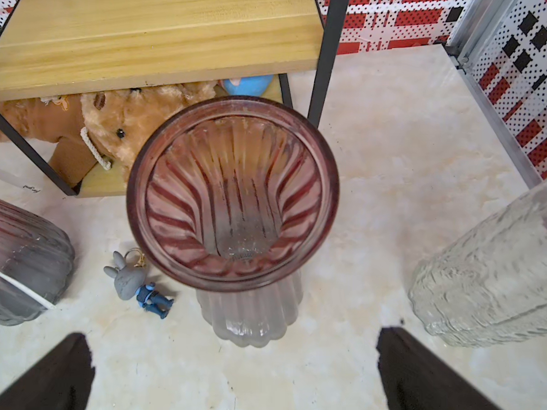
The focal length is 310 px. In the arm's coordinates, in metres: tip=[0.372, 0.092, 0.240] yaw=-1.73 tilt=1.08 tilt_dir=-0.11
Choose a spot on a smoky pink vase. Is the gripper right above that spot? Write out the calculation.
Smoky pink vase: pixel (234, 187)
Where the gripper would land: (255, 392)
Gap right in the image ≈ -0.005 m
Gap up in the image ≈ 0.095 m
Image right, in the arm's axes = (cos(yaw), sin(yaw)) = (cos(-1.73), sin(-1.73)) = (-0.159, -0.987)
Image up, in the arm's axes = (-sin(yaw), cos(yaw)) = (0.987, -0.159)
Move = gap right × image right + gap up × image up = -0.005 × (-0.159, -0.987) + 0.095 × (0.987, -0.159) = (0.095, -0.010) m
Target = tip + move = (0.372, 0.092) + (0.095, -0.010) = (0.467, 0.082) m
Length of the move = √(0.095² + (-0.010)²) = 0.096 m
Lined up (within 0.02 m)? 0.096 ≥ 0.02, so no
